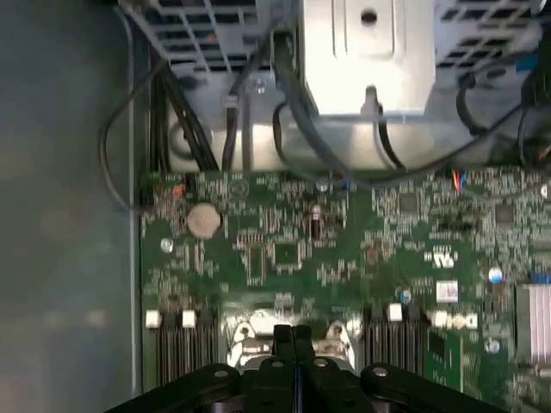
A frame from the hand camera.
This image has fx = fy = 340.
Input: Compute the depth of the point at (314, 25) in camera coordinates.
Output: Roughly 4.9 inches
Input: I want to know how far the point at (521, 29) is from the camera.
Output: Roughly 6.5 inches
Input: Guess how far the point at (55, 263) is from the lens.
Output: Roughly 5.0 inches
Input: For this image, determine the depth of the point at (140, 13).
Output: Roughly 5.9 inches
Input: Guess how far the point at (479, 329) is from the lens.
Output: Roughly 8.0 inches
